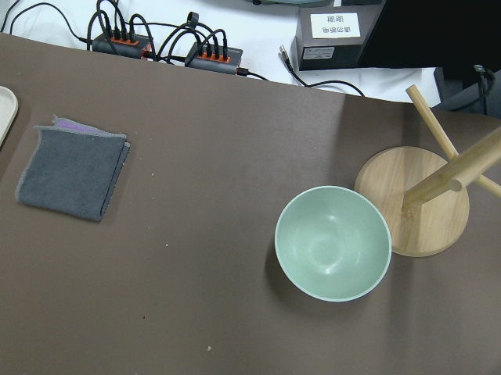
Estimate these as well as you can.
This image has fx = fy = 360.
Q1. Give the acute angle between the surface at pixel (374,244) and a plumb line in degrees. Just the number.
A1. 32

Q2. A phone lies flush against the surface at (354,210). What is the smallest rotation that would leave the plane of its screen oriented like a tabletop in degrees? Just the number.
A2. 55

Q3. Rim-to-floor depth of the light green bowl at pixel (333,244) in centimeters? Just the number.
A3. 4.6

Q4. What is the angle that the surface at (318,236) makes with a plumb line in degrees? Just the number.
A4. 80

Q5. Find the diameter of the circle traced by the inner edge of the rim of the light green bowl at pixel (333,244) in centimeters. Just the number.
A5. 12.5

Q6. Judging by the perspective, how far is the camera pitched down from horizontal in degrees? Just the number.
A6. 73

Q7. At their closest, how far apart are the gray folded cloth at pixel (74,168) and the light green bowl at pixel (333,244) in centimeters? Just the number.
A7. 22.8

